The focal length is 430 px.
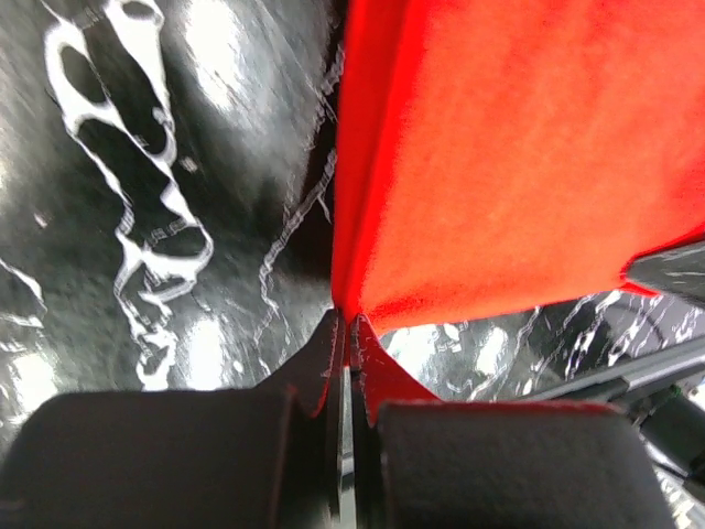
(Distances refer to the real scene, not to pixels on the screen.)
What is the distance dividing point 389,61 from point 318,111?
2.6cm

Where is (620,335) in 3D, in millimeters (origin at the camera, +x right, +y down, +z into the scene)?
(210, 53, 336)

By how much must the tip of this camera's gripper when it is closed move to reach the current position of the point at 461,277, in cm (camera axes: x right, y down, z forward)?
(4.4, -1.6, 2.0)

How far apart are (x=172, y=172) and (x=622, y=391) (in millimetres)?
454

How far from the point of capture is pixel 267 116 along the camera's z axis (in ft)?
0.399

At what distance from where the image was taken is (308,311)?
0.556 feet

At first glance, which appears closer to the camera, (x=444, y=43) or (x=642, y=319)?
(x=444, y=43)

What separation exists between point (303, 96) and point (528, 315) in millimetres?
190

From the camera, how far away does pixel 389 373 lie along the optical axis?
0.300 feet

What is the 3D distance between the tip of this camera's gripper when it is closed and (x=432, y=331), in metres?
0.079

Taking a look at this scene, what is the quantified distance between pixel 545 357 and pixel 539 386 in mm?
34

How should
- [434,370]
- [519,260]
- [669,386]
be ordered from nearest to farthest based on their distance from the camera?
1. [519,260]
2. [434,370]
3. [669,386]

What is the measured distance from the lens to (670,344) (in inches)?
16.09

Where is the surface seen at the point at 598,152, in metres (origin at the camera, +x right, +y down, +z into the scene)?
(0.101, -0.048, 0.175)

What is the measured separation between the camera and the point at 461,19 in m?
0.116

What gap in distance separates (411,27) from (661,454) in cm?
50.1

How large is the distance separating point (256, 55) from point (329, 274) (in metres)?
0.080

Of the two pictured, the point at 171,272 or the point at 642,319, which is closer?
the point at 171,272

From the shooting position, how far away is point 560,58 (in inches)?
5.44

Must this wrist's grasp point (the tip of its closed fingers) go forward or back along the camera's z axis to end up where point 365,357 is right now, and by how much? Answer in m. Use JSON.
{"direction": "back", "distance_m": 0.049}

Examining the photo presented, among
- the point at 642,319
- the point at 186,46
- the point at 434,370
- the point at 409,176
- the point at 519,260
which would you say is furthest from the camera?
the point at 642,319

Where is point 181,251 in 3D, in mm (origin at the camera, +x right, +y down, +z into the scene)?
(-53, -5, 132)

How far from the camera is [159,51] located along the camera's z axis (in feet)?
0.334

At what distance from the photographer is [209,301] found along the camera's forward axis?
0.479 feet

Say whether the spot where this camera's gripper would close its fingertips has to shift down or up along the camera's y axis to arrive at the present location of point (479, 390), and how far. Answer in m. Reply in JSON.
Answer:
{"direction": "down", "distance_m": 0.059}

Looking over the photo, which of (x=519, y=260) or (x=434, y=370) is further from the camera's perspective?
(x=434, y=370)

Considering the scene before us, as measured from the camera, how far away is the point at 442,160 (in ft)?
0.436
